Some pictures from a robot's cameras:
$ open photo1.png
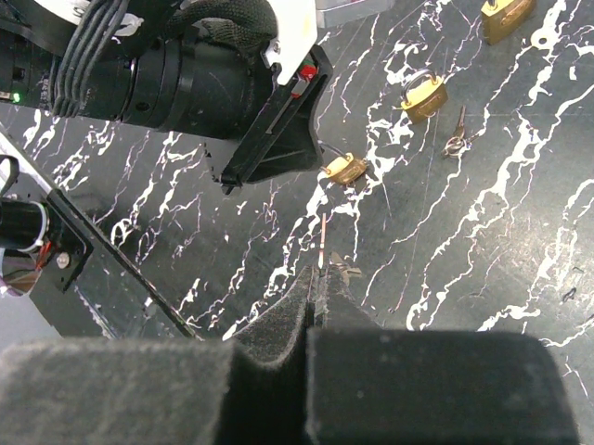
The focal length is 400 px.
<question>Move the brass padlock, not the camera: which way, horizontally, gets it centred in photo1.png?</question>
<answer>left</answer>
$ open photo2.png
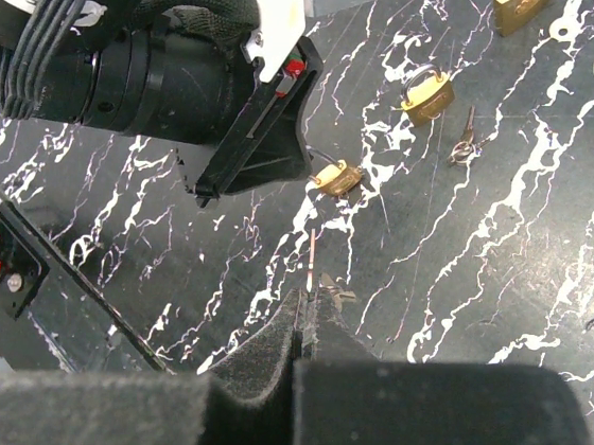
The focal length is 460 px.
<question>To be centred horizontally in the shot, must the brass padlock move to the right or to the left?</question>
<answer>left</answer>
